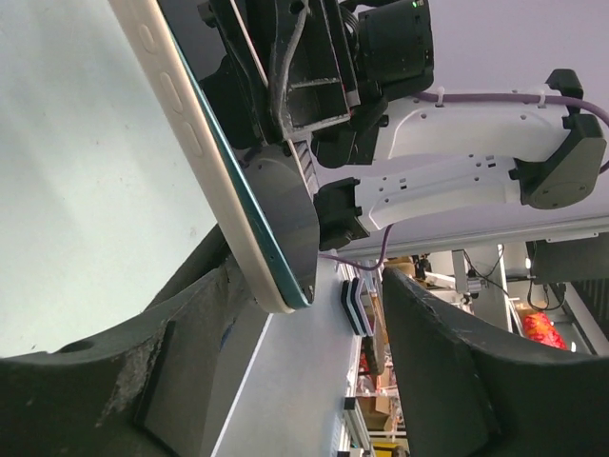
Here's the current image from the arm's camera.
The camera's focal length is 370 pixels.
Looking at this frame, how far are the fingertips from the phone in cm? A rough figure will do. Leave out the unit. -> 2
